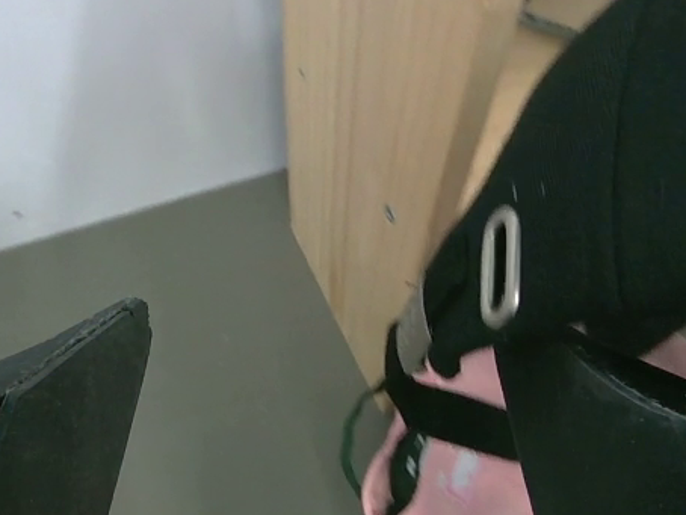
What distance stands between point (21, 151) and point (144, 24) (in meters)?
0.152

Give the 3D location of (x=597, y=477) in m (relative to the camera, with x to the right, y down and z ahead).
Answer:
(0.040, 0.034, 0.095)

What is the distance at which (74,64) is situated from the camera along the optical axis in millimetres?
437

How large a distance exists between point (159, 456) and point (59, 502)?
0.372 meters

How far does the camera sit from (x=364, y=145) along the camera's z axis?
1.070 feet

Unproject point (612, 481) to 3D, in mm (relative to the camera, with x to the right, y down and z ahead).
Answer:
(40, 33, 90)

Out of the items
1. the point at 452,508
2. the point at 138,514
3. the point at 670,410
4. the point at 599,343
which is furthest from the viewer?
the point at 138,514

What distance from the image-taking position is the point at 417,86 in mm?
247

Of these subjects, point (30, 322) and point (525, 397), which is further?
point (30, 322)

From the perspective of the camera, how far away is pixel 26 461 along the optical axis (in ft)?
0.287

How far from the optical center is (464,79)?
0.213m

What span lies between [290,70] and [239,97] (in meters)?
0.124

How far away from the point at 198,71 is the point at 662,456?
0.476m

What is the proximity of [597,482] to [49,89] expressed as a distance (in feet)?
1.544

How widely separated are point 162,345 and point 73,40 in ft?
0.824

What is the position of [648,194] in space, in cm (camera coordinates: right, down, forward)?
(4.1, -0.9, 8.0)

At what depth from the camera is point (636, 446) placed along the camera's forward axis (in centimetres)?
8.3

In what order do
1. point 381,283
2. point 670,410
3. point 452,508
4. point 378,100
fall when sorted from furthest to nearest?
point 381,283
point 378,100
point 452,508
point 670,410

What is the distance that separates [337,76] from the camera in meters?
0.331

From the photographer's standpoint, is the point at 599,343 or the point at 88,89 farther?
the point at 88,89

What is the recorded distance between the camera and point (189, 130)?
530mm

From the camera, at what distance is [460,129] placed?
231 mm

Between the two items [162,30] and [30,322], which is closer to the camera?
[162,30]
